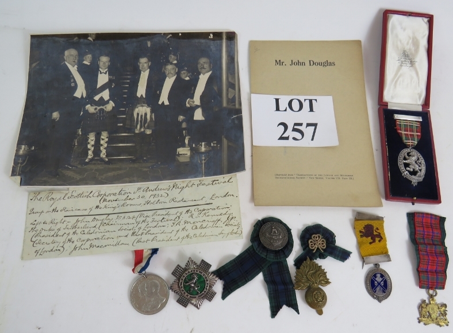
Can I get the width of the booklet cover?
=> 14.4 centimetres.
Longest side of the booklet cover — how long?
=> 21.0 centimetres.
Let me know whether the red presentation case exceeds 8 centimetres in width.
=> No.
Ignore everything else; how wide is the medal on tartan rosette @ x=430, y=264?
=> 3.6 centimetres.
Which object, the vintage black and white photograph or the medal on tartan rosette @ x=430, y=264, has the longer longest side?
=> The vintage black and white photograph.
How big is the handwritten card along its longest side?
=> 25.1 centimetres.
What is the longest measurement of the red presentation case?
=> 24.2 centimetres.
